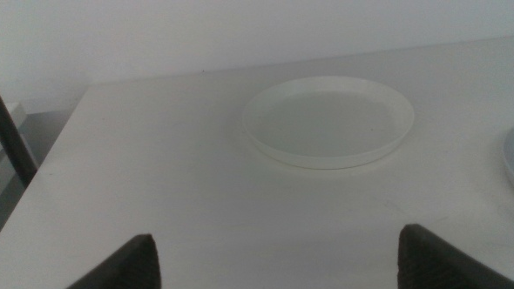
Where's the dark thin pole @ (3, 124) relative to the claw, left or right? Left.
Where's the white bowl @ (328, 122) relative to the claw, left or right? Right.
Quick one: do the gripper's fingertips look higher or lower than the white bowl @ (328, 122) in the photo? Lower.
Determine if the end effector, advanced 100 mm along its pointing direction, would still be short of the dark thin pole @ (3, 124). Yes.
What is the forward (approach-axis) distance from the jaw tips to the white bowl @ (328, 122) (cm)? About 33.3 cm.
